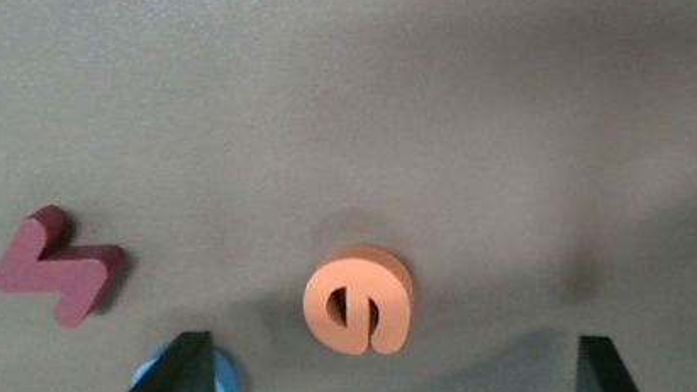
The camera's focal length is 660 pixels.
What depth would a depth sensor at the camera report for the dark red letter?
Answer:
0.157m.
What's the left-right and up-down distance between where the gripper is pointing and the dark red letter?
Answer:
Left: 0.083m, up: 0.024m.
